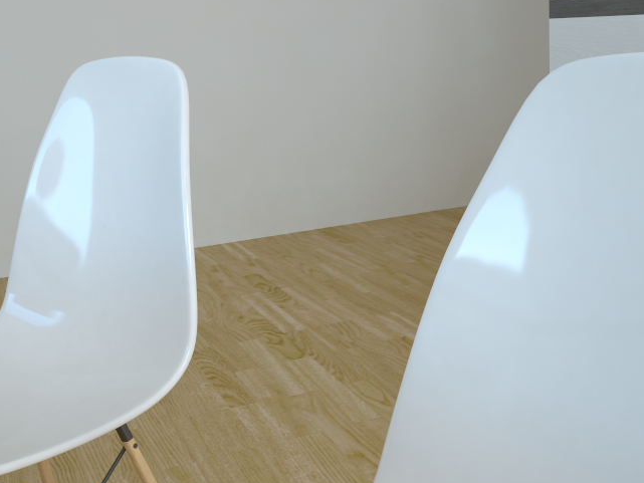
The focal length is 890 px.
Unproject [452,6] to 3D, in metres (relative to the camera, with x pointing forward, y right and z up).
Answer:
(4.14, 0.61, 1.10)

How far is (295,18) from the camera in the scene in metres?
3.85

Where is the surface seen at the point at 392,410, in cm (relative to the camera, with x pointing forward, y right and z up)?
(218, 17, -41)

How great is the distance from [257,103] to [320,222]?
0.63m

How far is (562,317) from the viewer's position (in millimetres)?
629

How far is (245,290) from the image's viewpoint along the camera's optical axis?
10.6ft

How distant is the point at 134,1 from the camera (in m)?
3.58

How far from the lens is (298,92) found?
12.9 feet

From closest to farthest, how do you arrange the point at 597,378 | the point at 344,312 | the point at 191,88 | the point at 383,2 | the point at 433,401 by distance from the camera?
the point at 597,378
the point at 433,401
the point at 344,312
the point at 191,88
the point at 383,2

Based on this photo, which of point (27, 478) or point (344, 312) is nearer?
point (27, 478)

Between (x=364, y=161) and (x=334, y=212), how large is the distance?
0.28 m

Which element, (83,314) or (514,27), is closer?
(83,314)

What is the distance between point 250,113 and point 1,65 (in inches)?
40.9

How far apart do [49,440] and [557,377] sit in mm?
673

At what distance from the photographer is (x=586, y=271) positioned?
2.01 ft

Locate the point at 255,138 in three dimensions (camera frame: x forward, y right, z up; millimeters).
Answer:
(3895, -291, 455)

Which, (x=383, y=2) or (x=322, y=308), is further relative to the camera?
(x=383, y=2)

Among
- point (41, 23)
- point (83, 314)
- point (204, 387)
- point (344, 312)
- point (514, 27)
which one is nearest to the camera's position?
point (83, 314)

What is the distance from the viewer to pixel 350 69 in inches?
158

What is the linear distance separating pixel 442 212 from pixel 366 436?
2.35 m

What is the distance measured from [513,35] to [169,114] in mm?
3367

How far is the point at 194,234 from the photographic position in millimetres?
3876

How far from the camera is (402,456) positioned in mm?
761
